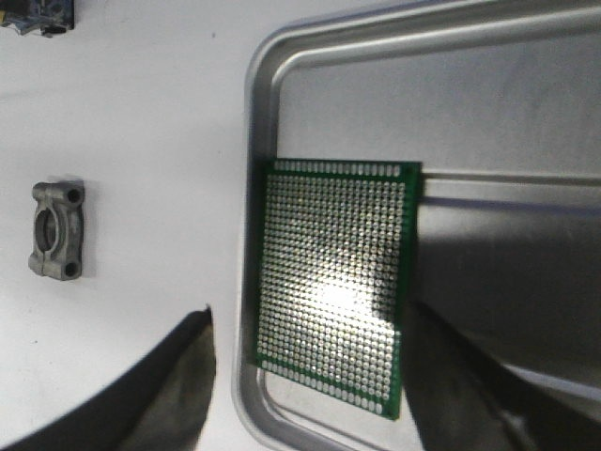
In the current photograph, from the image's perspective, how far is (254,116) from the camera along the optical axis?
0.17 m

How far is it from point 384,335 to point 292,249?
44 mm

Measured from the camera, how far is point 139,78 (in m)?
0.22

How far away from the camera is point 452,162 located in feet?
0.43

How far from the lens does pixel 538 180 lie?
120mm

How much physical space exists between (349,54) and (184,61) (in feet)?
0.28

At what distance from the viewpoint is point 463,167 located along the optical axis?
0.429 feet

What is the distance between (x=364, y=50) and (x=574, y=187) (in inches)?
2.88

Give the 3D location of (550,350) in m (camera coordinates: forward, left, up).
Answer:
(0.119, -0.065, -0.035)

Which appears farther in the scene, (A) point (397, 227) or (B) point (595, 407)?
(A) point (397, 227)

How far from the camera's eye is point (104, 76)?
9.50 inches

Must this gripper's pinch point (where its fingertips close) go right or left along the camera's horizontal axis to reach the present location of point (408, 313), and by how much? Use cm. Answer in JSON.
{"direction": "right", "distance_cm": 2.3}

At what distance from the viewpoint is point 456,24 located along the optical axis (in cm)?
13.0

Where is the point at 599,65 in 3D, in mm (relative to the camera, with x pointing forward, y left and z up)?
(111, -72, 36)

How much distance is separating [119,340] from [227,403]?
79mm

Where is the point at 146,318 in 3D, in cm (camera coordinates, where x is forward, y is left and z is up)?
(22.6, 7.3, -5.1)

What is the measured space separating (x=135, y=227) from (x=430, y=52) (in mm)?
161

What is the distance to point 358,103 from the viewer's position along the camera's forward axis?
0.492 ft

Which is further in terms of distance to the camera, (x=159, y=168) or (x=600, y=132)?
(x=159, y=168)

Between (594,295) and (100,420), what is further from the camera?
(594,295)

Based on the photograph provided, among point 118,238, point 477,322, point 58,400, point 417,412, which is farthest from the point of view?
point 58,400

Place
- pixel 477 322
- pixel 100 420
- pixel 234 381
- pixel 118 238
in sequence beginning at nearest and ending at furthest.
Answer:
1. pixel 100 420
2. pixel 477 322
3. pixel 234 381
4. pixel 118 238

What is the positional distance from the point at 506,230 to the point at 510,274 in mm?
12

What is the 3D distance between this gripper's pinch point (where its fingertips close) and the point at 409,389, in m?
0.03

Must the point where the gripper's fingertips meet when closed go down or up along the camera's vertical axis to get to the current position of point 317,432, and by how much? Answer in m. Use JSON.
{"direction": "down", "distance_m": 0.045}

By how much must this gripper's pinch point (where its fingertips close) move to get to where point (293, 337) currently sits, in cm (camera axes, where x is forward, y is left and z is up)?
(5.1, 0.4, -1.2)

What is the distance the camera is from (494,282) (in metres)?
0.13
